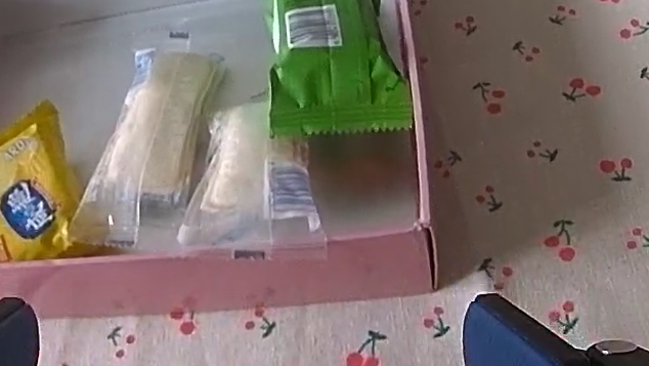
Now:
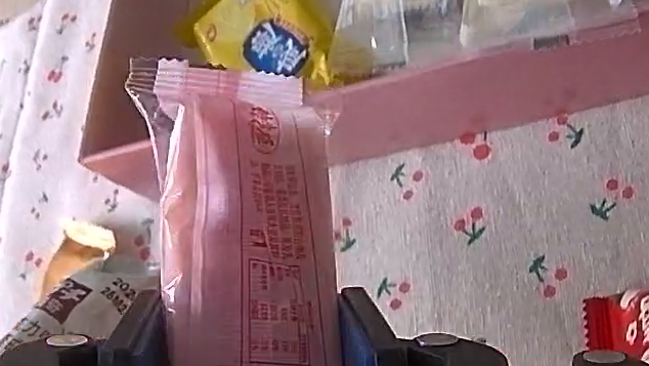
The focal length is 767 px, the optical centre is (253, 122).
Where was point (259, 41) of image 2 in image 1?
[15, 198]
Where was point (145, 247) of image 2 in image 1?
out of view
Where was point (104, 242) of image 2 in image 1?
out of view
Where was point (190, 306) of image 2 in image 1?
out of view
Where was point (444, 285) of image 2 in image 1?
out of view
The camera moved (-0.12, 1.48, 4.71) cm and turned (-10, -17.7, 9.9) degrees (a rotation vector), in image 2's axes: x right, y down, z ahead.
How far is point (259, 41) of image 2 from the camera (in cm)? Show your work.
In image 1: (15, 198)
Lens distortion: too large to triangulate
Depth ≈ 30.0 cm
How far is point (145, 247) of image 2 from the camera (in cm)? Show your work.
In image 1: out of view, so can't triangulate
Depth ≈ 32.3 cm
